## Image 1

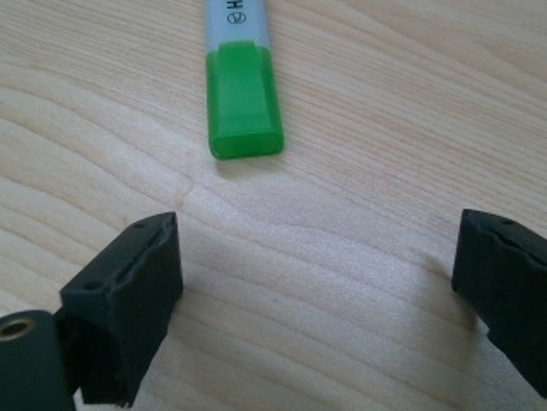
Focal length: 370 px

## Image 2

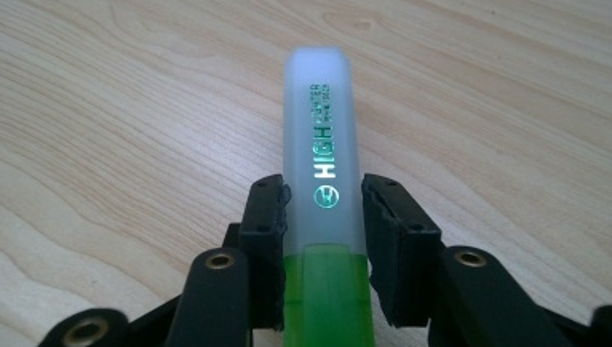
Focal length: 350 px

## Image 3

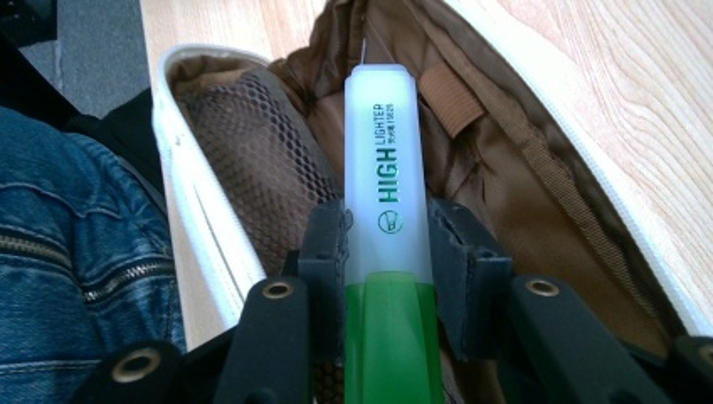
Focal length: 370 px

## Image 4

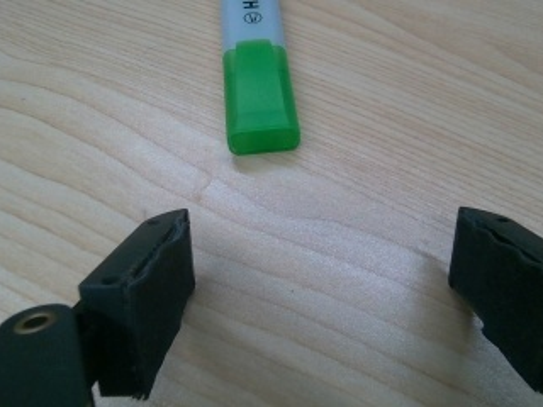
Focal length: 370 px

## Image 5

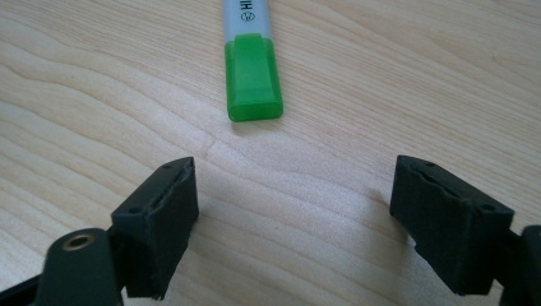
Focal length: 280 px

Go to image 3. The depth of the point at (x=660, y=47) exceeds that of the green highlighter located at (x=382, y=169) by 0.12 m.
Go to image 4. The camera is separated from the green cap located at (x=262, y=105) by 0.12 m.
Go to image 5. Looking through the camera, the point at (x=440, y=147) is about 0.12 m away.
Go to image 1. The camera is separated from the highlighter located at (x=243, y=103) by 0.12 m.
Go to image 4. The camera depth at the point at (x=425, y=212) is 0.12 m.
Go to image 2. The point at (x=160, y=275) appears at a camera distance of 0.13 m.
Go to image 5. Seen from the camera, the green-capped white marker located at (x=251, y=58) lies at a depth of 0.13 m.
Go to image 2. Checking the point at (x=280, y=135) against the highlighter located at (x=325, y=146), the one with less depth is the highlighter located at (x=325, y=146).
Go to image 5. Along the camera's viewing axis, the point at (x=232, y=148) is 0.12 m out.
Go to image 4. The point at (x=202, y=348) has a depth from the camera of 0.10 m.
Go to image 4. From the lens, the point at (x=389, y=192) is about 0.12 m away.
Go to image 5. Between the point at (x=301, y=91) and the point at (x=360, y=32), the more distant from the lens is the point at (x=360, y=32).
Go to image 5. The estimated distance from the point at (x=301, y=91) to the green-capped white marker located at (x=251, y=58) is 0.03 m.
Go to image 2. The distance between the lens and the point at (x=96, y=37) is 0.19 m.
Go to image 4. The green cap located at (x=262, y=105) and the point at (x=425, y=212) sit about 0.06 m from each other.
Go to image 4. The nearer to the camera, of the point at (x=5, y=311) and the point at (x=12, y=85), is the point at (x=5, y=311).
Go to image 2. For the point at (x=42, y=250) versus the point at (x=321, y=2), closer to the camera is the point at (x=42, y=250).
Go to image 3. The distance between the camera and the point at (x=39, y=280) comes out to 0.17 m.
